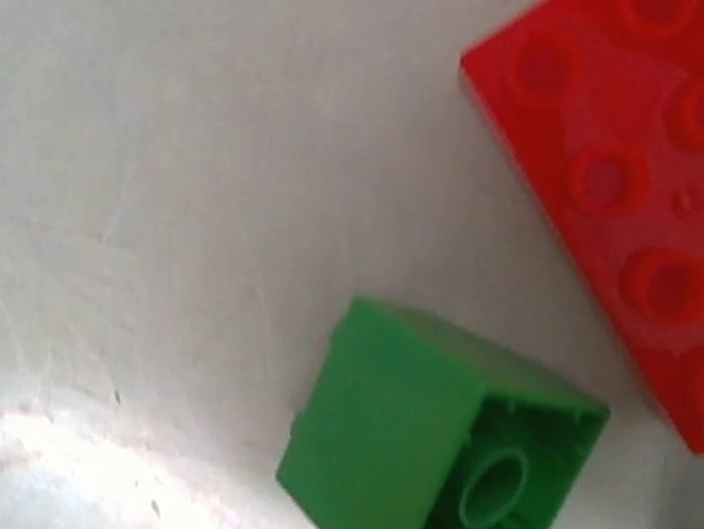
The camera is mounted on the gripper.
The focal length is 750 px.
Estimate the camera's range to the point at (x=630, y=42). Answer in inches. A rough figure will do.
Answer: roughly 4 inches
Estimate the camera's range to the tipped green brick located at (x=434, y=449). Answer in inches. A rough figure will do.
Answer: roughly 4 inches
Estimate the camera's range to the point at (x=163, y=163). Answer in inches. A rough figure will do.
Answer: roughly 5 inches
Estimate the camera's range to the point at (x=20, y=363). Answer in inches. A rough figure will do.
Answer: roughly 5 inches
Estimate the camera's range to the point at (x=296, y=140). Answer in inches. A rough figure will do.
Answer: roughly 5 inches
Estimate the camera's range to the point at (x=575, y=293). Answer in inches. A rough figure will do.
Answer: roughly 5 inches
